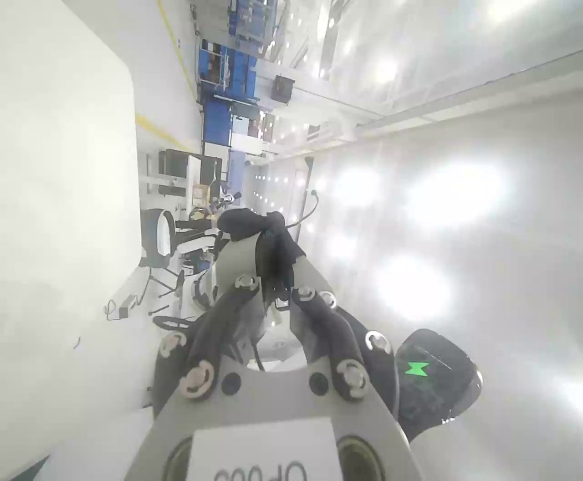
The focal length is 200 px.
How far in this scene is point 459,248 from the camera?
11.217 ft

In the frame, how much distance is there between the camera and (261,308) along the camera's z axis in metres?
0.097

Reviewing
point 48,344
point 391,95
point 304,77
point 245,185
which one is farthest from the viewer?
point 245,185

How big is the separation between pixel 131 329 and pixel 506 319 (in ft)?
16.634

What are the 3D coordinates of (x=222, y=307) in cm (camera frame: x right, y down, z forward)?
(-2.4, 2.8, 8.5)

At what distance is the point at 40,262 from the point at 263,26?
18.584ft

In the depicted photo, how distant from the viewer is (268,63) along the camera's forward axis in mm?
4544

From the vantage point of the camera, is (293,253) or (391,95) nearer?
(293,253)

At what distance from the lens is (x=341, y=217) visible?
5534 mm

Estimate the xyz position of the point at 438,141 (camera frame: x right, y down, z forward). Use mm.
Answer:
(2872, -1769, 3686)

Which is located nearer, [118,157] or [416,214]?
[118,157]

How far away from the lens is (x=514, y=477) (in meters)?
2.644

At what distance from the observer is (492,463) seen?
2857 mm

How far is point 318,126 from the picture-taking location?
583.1 cm

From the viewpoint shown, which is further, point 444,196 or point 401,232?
point 401,232

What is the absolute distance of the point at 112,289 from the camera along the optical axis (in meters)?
0.552

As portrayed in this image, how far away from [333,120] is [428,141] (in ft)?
8.107

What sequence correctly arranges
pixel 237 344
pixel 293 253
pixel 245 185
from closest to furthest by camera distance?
1. pixel 237 344
2. pixel 293 253
3. pixel 245 185

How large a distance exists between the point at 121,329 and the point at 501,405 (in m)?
5.054

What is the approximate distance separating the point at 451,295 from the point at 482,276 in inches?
21.53

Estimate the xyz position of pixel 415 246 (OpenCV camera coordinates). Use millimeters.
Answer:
(2644, 149, 3975)

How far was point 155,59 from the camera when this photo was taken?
8.006 ft

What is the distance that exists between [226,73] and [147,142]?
350.9cm
